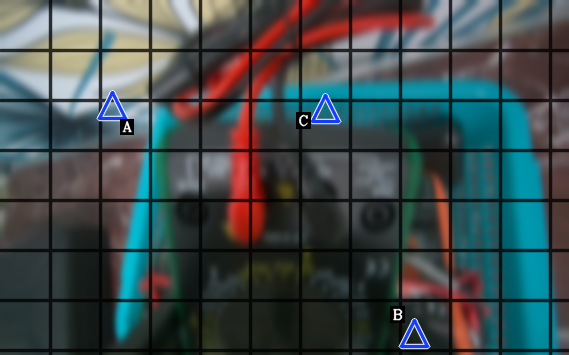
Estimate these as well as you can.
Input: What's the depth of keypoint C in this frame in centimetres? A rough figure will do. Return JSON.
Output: {"result_cm": 21}
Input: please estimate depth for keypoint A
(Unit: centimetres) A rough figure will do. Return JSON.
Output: {"result_cm": 34}
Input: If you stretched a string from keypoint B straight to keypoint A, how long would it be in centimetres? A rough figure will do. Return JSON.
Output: {"result_cm": 46}
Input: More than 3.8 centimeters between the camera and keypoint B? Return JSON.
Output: {"result": true}
